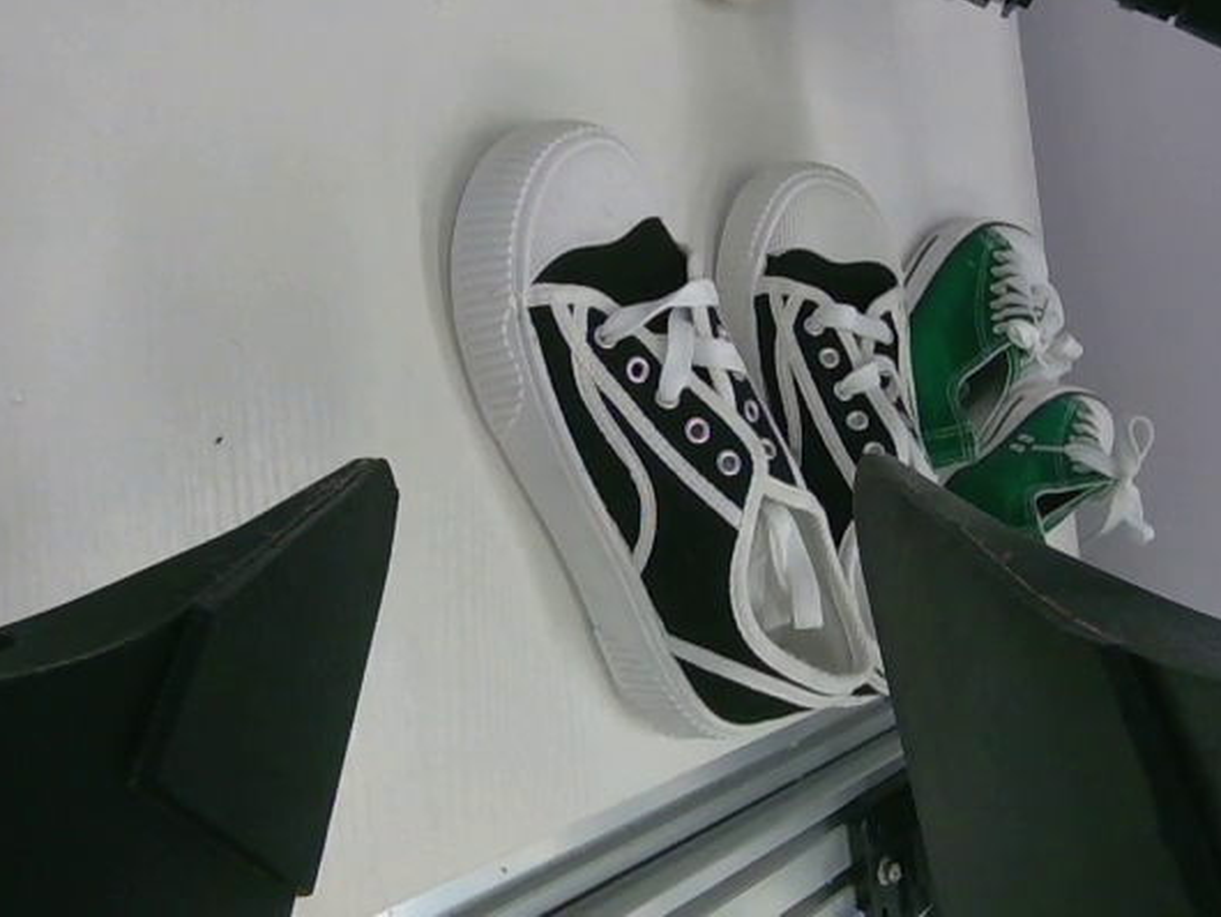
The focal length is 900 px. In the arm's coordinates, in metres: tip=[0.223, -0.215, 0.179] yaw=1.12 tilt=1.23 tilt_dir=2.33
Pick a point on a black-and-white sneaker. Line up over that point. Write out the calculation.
Black-and-white sneaker: at (636, 434)
Spot straight below the gripper: (236, 513)
Error right in the picture: about 0.112 m
Error up in the picture: about 0.029 m
Picture right, in the arm's axes = (cos(yaw), sin(yaw)) = (cos(1.12), sin(1.12)) = (0.436, 0.900)
Picture up, in the arm's axes = (-sin(yaw), cos(yaw)) = (-0.900, 0.436)
Move = error right * picture right + error up * picture up = 0.112 * (0.436, 0.900) + 0.029 * (-0.900, 0.436) = (0.023, 0.113) m
Target = tip + move = (0.223, -0.215) + (0.023, 0.113) = (0.246, -0.102) m
Length of the move = sqrt(0.023^2 + 0.113^2) = 0.115 m
Already lined up (within 0.02 m)? 0.115 >= 0.02, so no
